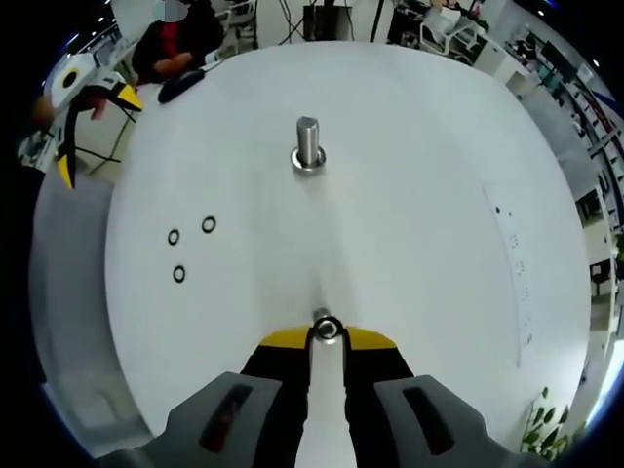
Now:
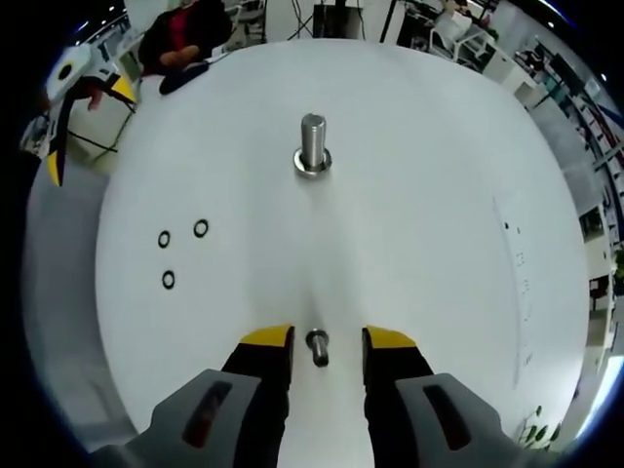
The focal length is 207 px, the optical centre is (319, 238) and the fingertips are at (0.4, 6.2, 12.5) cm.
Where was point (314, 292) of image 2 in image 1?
[318, 283]
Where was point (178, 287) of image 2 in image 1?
[189, 281]
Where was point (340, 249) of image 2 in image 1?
[338, 239]
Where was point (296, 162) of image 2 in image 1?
[294, 160]
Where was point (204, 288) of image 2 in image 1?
[213, 280]
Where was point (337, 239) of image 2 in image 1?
[334, 230]
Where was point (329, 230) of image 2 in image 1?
[326, 222]
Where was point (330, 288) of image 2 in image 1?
[332, 278]
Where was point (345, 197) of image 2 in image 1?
[340, 190]
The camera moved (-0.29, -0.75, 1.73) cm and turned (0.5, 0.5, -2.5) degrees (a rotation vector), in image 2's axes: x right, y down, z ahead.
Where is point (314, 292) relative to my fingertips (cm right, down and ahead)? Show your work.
Match in image 1: (318, 283)
Lens distortion: too large to triangulate
Estimated depth ~ 17.0 cm
Right of the camera = (x - centre x) * depth / focal length = (314 - 319) * 17.0 / 207 = -0.4 cm
Down from the camera = (y - centre y) * depth / focal length = (292 - 238) * 17.0 / 207 = 4.4 cm
Offset = (right, down, depth) - fingertips = (-0.4, 4.4, 17.0) - (0.4, 6.2, 12.5) = (-0.8, -1.8, 4.5) cm
Between the fingers? no
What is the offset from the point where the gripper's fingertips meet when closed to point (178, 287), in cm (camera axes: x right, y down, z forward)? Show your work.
Match in image 1: (189, 281)
Lens distortion: too large to triangulate
Estimated depth ~ 16.3 cm
Right of the camera ~ -13.6 cm
Down from the camera ~ 4.7 cm
Offset = (right, down, depth) - fingertips = (-13.6, 4.7, 16.3) - (0.4, 6.2, 12.5) = (-14.0, -1.5, 3.8) cm
Between the fingers? no
